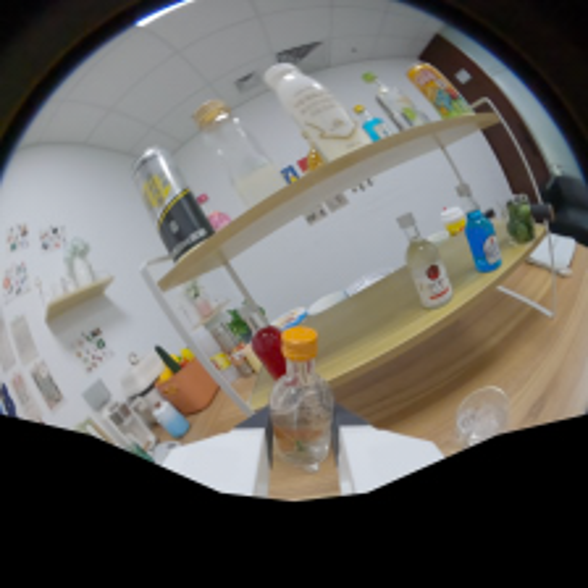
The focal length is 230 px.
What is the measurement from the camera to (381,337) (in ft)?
0.73

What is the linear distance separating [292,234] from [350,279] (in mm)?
659

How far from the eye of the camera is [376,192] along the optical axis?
1.81 m

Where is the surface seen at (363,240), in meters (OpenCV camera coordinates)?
(0.618, -0.494, 1.940)

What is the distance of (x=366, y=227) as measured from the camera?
6.244ft

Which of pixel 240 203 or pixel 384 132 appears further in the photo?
pixel 240 203

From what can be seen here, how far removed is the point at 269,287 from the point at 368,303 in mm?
1846

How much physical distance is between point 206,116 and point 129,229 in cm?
139.5

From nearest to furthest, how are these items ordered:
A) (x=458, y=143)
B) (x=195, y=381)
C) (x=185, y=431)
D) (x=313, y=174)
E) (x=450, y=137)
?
(x=313, y=174), (x=450, y=137), (x=185, y=431), (x=195, y=381), (x=458, y=143)

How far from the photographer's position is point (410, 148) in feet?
0.60

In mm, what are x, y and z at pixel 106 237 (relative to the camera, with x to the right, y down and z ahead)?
(-1052, -326, 922)

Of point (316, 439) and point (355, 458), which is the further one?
point (316, 439)

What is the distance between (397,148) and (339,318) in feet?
0.79

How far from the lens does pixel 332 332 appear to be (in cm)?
30.4

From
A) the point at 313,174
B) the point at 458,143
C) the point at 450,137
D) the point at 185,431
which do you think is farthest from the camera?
the point at 458,143

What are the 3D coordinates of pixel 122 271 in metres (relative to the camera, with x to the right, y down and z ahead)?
(-0.929, -0.130, 0.976)

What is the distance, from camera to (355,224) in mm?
1907

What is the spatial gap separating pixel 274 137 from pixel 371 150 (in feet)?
6.89

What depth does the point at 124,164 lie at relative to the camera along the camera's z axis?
124.8cm

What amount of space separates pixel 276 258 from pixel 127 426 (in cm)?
178.4

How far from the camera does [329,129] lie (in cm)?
16.3

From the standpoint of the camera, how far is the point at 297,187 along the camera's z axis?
165mm

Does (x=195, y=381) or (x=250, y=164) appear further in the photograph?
(x=195, y=381)
